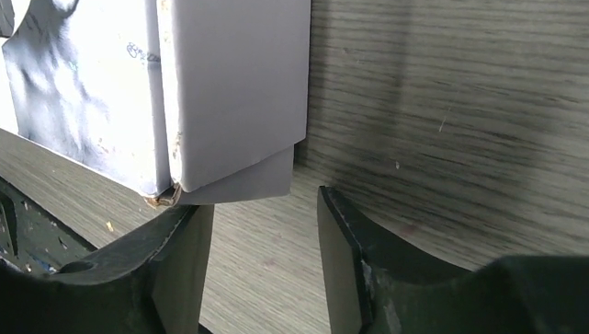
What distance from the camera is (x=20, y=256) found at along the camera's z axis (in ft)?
1.352

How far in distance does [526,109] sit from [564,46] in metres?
0.017

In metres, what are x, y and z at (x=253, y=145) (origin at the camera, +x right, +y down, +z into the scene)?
(-0.013, -0.007, 0.121)

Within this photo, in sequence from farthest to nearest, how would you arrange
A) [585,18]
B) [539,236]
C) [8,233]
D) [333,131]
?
[8,233] → [333,131] → [539,236] → [585,18]

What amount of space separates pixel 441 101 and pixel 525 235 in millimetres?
45

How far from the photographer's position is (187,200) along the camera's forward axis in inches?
4.32

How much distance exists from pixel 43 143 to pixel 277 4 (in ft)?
0.304

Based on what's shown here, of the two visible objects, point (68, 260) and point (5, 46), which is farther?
point (68, 260)

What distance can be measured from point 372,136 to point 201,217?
63 millimetres

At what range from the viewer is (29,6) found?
115 millimetres

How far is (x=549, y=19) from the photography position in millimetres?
99

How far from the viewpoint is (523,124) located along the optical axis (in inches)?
4.31

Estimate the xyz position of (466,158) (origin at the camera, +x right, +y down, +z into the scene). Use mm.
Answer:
(51, -3, 121)

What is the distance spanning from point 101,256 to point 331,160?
3.50 inches

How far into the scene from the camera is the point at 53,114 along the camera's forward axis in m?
0.123

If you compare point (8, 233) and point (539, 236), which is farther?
point (8, 233)

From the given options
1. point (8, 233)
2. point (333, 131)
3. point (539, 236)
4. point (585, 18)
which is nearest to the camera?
point (585, 18)

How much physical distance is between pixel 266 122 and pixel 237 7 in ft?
0.118

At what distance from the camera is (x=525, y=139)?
0.110 meters

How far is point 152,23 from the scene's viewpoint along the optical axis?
0.090 m

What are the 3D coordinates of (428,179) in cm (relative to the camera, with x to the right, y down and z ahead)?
(4.3, 0.4, 13.0)

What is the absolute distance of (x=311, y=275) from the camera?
0.567 ft

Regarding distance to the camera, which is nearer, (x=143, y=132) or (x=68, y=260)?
(x=143, y=132)
